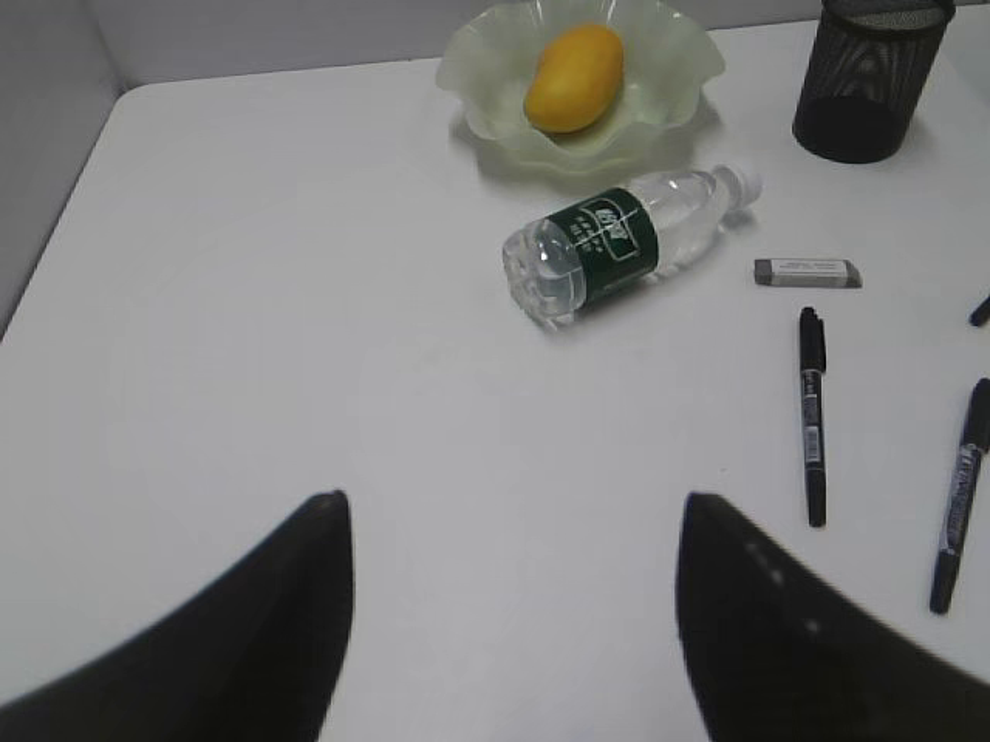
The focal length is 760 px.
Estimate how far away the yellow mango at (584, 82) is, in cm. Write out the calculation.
True span: about 6.2 cm
Edges: (538, 66), (615, 93)
Span in pixels = sqrt((615 - 538)^2 + (93 - 66)^2) = 82 px
Depth = focal length * true span / span in pixels = 760 * 6.2 / 82 = 57.5 cm
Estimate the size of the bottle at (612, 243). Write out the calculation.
True span: about 18.2 cm
Edges: (511, 288), (758, 179)
Span in pixels = sqrt((758 - 511)^2 + (288 - 179)^2) = 270 px
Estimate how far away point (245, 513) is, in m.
0.393
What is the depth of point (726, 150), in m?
0.569
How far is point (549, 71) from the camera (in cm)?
57.0
